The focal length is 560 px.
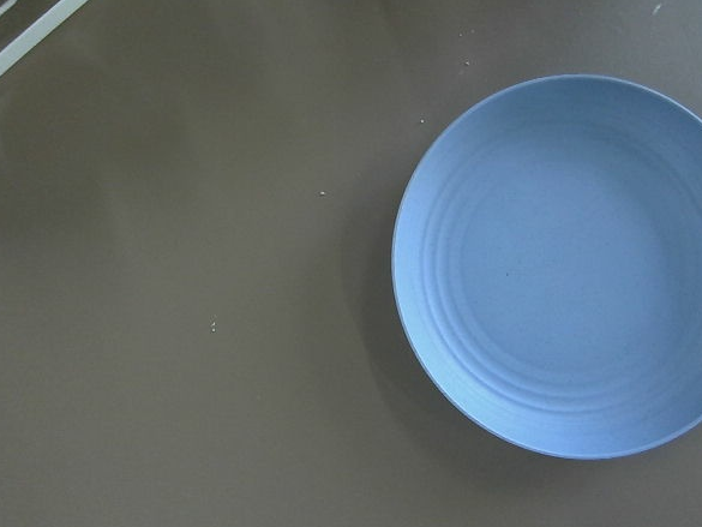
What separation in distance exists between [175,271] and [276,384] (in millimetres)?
93

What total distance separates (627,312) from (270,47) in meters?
0.28

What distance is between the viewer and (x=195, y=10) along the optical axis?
35.9 centimetres

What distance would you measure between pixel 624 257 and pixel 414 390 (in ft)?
0.51

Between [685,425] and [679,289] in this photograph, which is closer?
[685,425]

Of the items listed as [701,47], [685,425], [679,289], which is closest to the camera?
[685,425]

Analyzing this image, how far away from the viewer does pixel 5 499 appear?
33.3 centimetres

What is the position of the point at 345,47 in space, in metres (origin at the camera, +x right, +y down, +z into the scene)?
(-0.004, -0.139, 0.359)

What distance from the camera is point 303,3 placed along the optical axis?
360 millimetres

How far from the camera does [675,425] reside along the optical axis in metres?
0.32

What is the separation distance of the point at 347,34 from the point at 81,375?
270mm

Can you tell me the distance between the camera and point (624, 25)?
14.32 inches

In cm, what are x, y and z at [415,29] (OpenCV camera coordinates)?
(4.2, -15.2, 36.1)

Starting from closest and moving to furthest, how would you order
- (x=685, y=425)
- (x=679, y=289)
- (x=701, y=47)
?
(x=685, y=425) < (x=679, y=289) < (x=701, y=47)

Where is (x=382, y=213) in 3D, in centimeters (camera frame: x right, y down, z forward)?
(2.0, -3.2, 35.2)

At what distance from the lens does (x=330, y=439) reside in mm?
340

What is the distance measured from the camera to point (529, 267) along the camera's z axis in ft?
1.13

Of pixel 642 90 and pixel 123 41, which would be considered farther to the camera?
pixel 123 41

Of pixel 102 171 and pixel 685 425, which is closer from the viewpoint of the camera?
pixel 685 425

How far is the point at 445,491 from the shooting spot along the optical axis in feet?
1.11

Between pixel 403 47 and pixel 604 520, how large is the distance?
32.0 cm

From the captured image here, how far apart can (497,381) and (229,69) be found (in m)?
0.26

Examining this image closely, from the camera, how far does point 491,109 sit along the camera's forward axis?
334 millimetres
